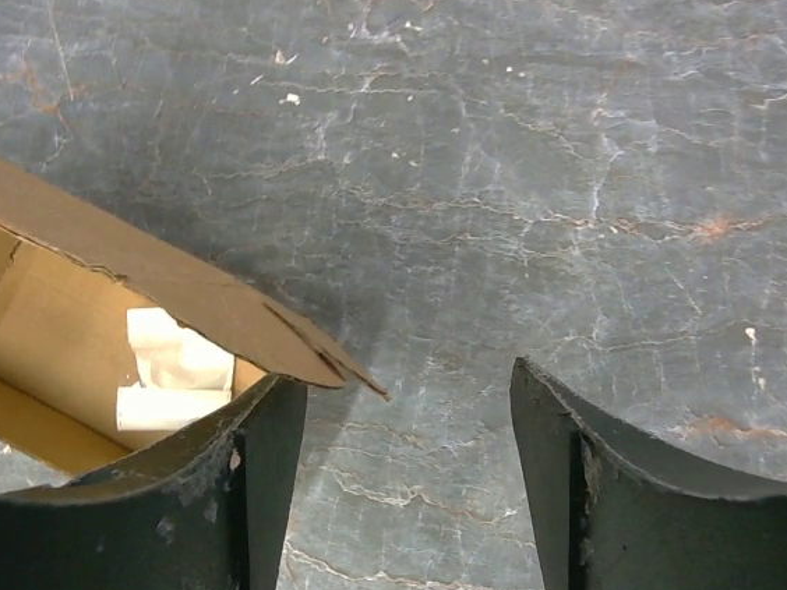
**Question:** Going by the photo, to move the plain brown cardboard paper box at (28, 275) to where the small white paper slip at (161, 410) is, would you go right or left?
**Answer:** right

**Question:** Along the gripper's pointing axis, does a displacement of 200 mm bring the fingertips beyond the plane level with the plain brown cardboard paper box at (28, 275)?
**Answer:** yes

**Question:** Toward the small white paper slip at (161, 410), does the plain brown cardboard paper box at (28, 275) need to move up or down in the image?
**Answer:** down

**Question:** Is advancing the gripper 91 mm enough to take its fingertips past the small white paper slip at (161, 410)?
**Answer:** yes

